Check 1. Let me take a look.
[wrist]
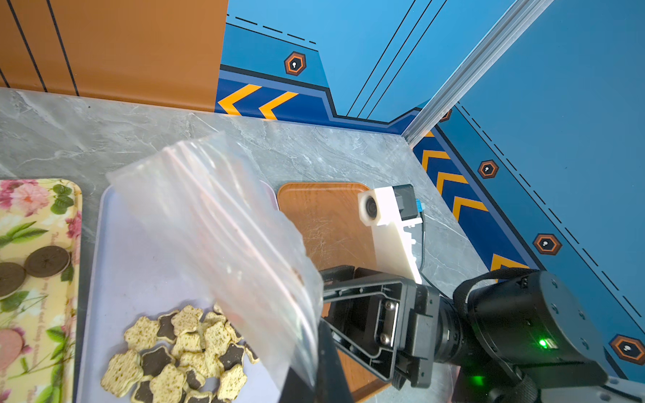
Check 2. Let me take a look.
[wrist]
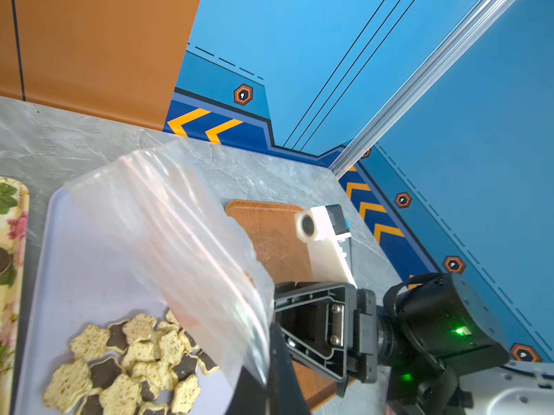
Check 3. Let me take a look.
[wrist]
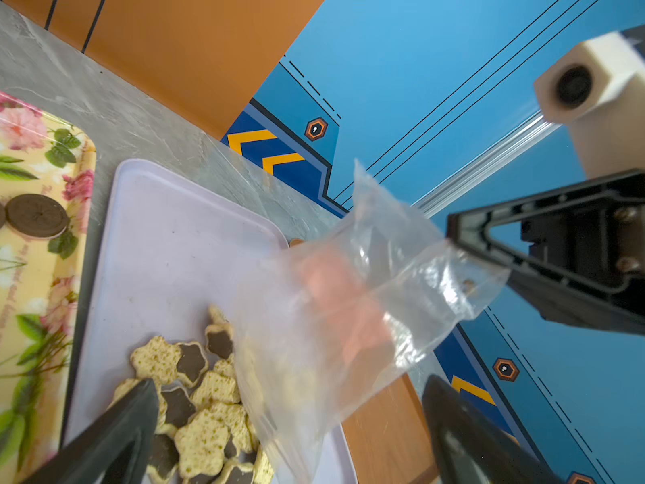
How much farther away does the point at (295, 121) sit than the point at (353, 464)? 0.232 metres
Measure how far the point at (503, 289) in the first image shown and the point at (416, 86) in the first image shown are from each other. 0.567 metres
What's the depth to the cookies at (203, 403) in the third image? 0.174 metres
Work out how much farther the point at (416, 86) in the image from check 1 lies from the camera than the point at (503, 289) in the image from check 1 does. 0.435 metres
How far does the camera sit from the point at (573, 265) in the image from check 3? 0.153 metres
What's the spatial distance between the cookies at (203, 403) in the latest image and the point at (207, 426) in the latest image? 0.020 metres
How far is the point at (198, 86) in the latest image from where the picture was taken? 0.381 metres
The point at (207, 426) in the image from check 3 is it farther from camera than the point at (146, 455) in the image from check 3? yes
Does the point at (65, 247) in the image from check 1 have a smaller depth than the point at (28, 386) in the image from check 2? no
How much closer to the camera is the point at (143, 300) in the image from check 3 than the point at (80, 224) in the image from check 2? 0.083 metres
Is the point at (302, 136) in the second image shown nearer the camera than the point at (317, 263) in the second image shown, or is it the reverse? the point at (317, 263) in the second image shown
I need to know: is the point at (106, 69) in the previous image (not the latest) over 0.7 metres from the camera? no
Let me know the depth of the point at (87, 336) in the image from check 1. 0.219 metres
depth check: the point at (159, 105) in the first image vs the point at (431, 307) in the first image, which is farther the point at (159, 105) in the first image
